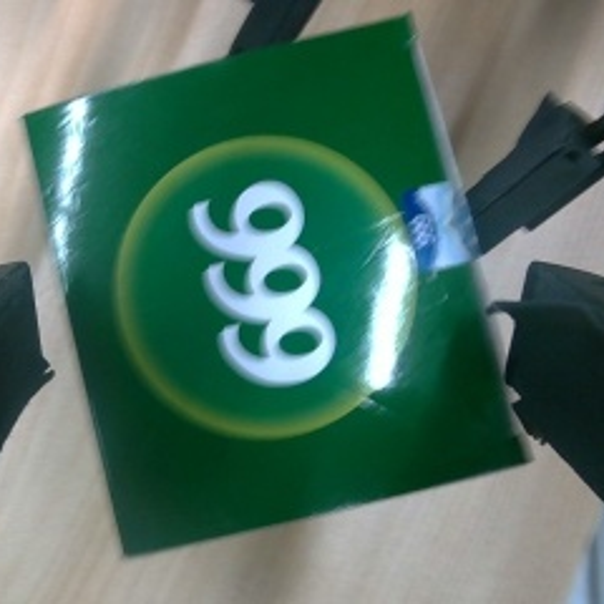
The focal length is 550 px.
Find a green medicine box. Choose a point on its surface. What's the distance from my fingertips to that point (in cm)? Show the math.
Where the fingertips would meet: pixel (263, 278), depth ≈ 10.8 cm
Green medicine box: pixel (260, 215), depth ≈ 9.9 cm
Ahead = object depth - fingertip depth = 9.9 - 10.8 = -0.9 cm
Right of the fingertips ≈ -0.1 cm
Down from the fingertips ≈ -1.1 cm
Total distance = sqrt(ahead^2 + right^2 + down^2) = sqrt((-0.9)^2 + (-0.1)^2 + (-1.1)^2) = 1.4 cm
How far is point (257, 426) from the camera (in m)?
0.099
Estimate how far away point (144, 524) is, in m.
0.099
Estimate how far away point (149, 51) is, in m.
0.180
